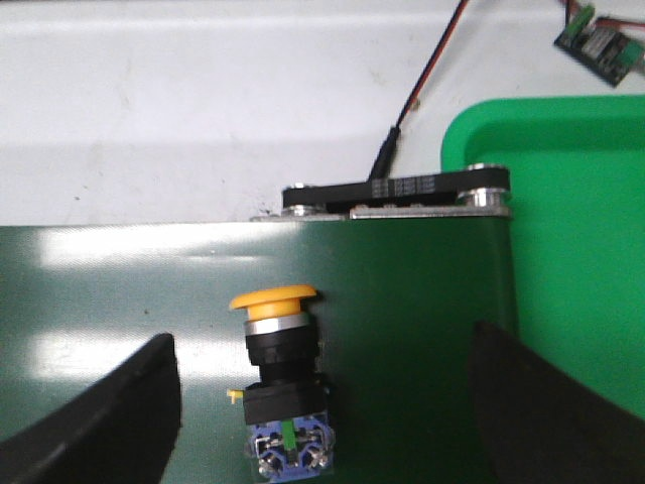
Operator: how far is pixel (56, 176) from pixel (614, 44) in real life
Give it in centimeters.
Robot: 37.3cm
Operator: how far is pixel (22, 159) from pixel (369, 137) in real life
Give it in centimeters.
Robot: 23.0cm
Operator: how far is pixel (40, 461) from pixel (635, 380) in real life
Give it in centimeters.
Robot: 31.1cm
Operator: I'm trying to figure out if pixel (635, 380) or pixel (56, 176) is closer to the camera. Which?
Robot: pixel (635, 380)
